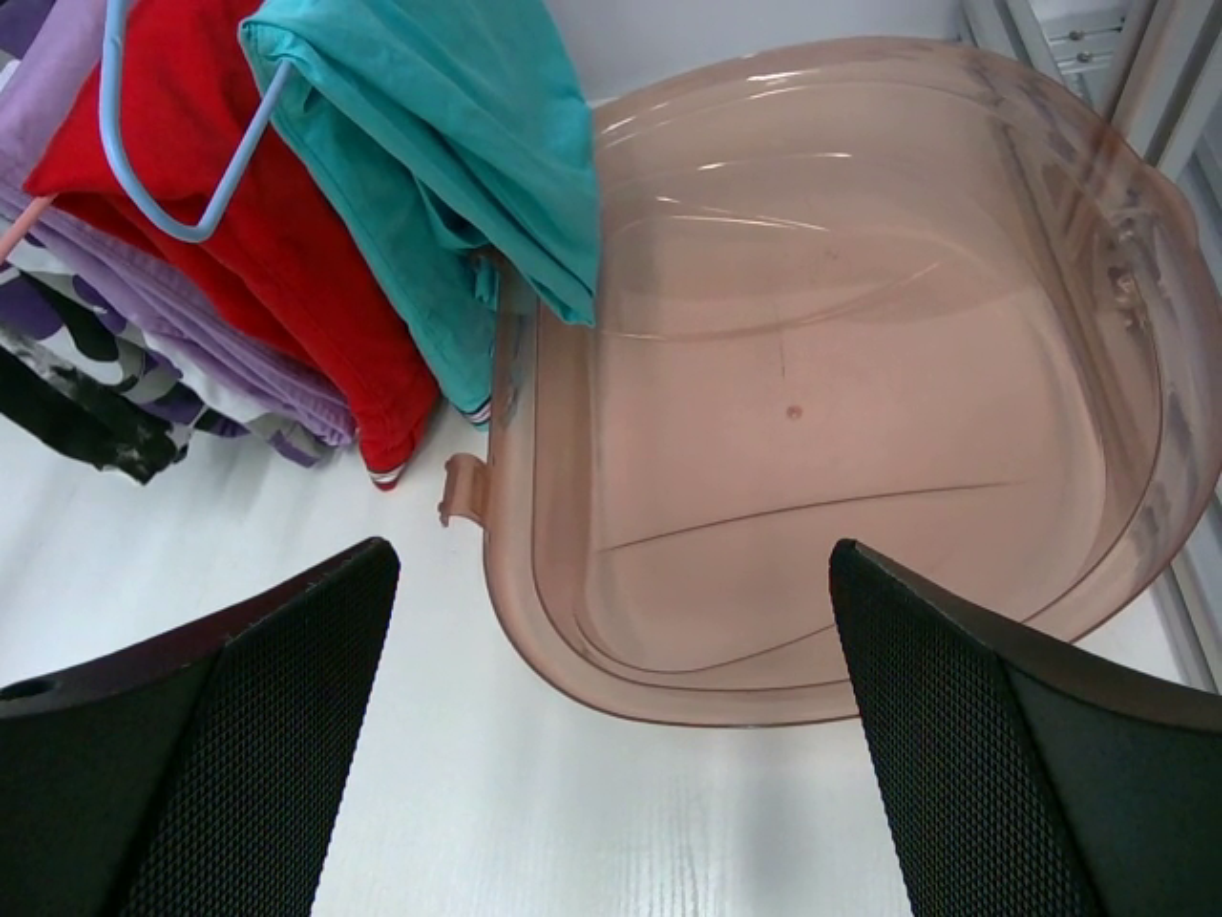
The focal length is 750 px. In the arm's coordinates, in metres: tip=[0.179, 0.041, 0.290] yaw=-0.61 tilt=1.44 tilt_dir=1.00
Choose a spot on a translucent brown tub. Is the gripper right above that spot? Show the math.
Translucent brown tub: at (839, 383)
Where the gripper would land: (731, 729)
Offset right in the image ≈ 0.073 m
Offset up in the image ≈ 0.231 m
Image right, in the arm's axes = (cos(yaw), sin(yaw)) = (cos(-0.61), sin(-0.61)) = (0.820, -0.573)
Image up, in the arm's axes = (-sin(yaw), cos(yaw)) = (0.573, 0.820)
Move = offset right * image right + offset up * image up = 0.073 * (0.820, -0.573) + 0.231 * (0.573, 0.820) = (0.192, 0.148) m
Goal = tip + move = (0.179, 0.041) + (0.192, 0.148) = (0.371, 0.189) m
Distance to move = sqrt(0.192^2 + 0.148^2) = 0.242 m
Lined up (within 0.02 m)? 0.242 >= 0.02, so no
